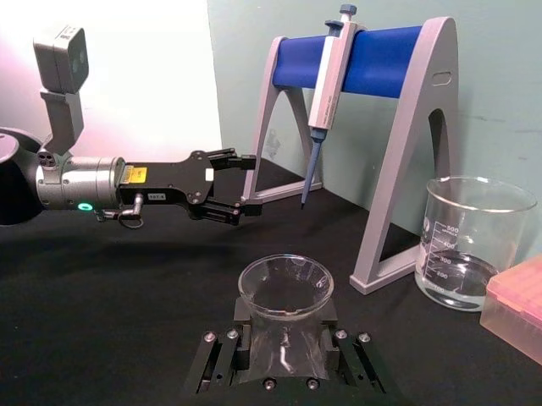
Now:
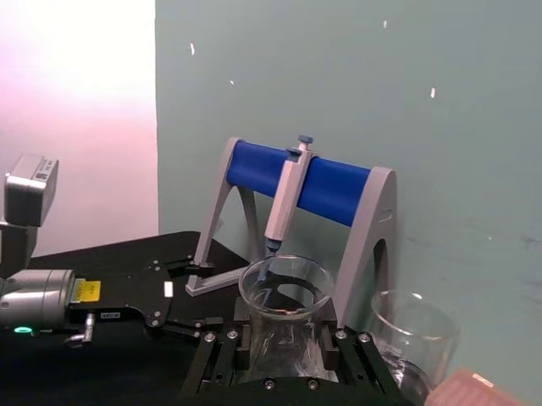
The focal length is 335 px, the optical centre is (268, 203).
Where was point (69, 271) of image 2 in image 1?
[117, 157]
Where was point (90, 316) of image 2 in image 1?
[138, 196]
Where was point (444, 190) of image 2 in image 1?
[525, 44]
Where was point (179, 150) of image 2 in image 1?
[234, 77]
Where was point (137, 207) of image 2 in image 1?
[202, 142]
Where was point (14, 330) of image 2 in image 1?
[78, 206]
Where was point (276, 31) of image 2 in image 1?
out of view
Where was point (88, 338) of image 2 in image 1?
[136, 212]
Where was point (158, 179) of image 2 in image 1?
[219, 113]
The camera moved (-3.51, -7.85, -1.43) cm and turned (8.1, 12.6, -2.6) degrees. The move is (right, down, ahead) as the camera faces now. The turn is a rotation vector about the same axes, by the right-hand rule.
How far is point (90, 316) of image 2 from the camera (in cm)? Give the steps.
In image 1: (138, 196)
Lens distortion: small
Corrected for the turn = (138, 196) rotated by (-8.1, -12.6, 2.6) degrees = (42, 237)
Parallax in y = 237 − 316 = -79 px
Pixels from centre = 237 − 203 = 34 px
Depth = (focal length × move down − pixels from centre × move ahead) / parallax = (335 × (-7.85) − 34 × (-1.43)) / (-79) = (-2629.75 − (-48.62)) / (-79) = -2581.13 / (-79) = 32.7 cm
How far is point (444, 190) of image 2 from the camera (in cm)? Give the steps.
In image 1: (525, 44)
Lens distortion: small
Corrected for the turn = (525, 44) rotated by (-8.1, -12.6, 2.6) degrees = (419, 122)
Parallax in y = 122 − 190 = -68 px
Pixels from centre = 122 − 203 = -81 px
Depth = (focal length × move down − pixels from centre × move ahead) / parallax = (335 × (-7.85) − (-81) × (-1.43)) / (-68) = (-2629.75 − 115.83) / (-68) = -2745.58 / (-68) = 40.4 cm
